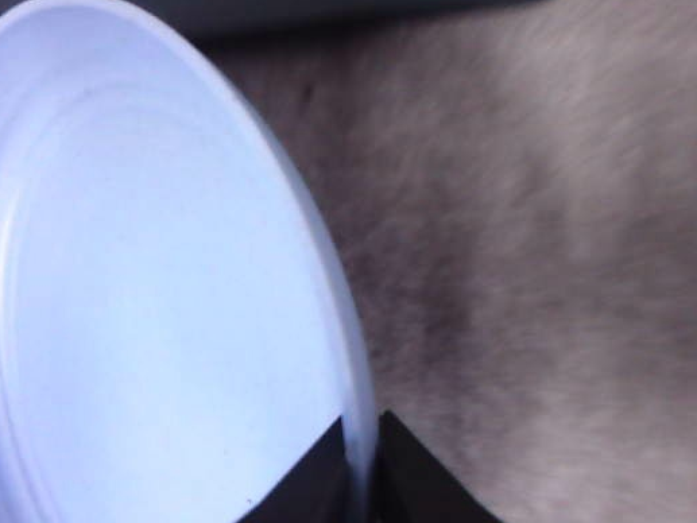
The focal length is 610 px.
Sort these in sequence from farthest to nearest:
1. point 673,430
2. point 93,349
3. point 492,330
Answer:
point 93,349 → point 492,330 → point 673,430

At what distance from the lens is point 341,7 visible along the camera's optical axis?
0.174 meters

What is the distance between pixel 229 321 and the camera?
0.495ft

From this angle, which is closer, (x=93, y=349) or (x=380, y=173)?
(x=380, y=173)

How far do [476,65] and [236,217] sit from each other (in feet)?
0.246

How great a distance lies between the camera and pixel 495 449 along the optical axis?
6.20 inches

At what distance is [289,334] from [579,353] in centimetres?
7.1

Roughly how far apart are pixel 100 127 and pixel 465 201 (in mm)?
102

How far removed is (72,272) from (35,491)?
0.081 metres

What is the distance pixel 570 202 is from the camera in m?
0.150

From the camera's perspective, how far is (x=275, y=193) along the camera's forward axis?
9.7cm

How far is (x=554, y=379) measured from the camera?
0.151 metres

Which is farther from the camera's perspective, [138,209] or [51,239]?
[51,239]

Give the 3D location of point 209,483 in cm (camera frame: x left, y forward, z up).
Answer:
(3.8, 16.5, -6.0)

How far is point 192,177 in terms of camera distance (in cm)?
15.2

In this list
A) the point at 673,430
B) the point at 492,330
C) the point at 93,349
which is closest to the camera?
the point at 673,430

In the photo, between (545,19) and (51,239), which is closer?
(545,19)

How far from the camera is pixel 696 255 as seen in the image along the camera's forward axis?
0.137 m

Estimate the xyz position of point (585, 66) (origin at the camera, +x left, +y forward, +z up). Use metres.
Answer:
(-0.057, 0.149, 0.047)

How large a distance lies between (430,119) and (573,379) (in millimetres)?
78

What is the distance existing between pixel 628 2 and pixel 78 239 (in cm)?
16.7

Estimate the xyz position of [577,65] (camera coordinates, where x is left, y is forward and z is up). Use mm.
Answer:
(-56, 150, 48)

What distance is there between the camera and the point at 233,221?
0.143 m
